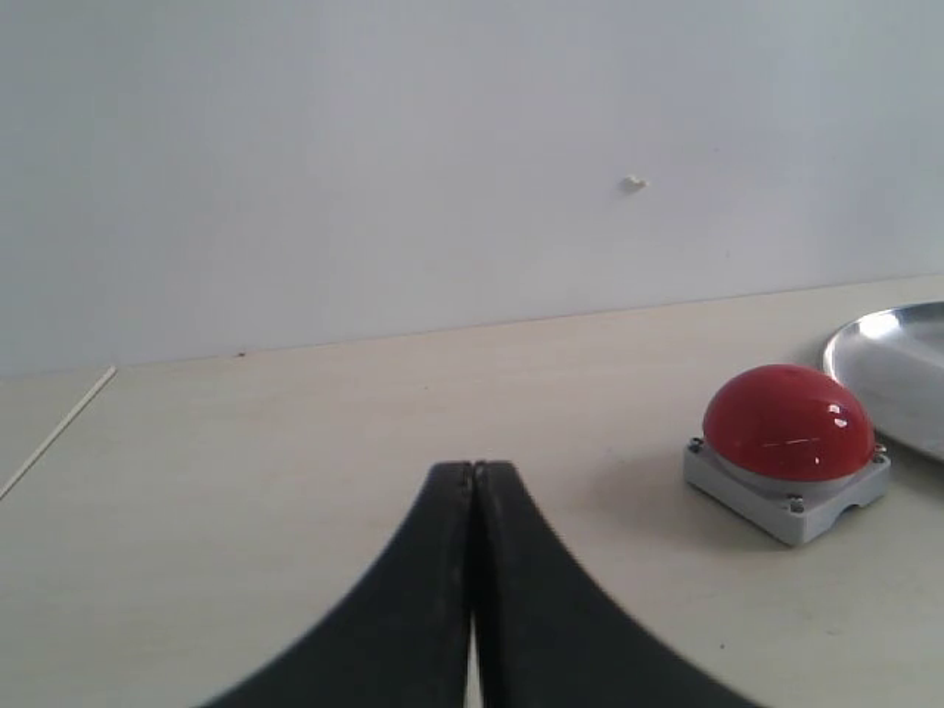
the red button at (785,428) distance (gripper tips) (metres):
0.329
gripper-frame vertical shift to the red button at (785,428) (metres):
0.123 down
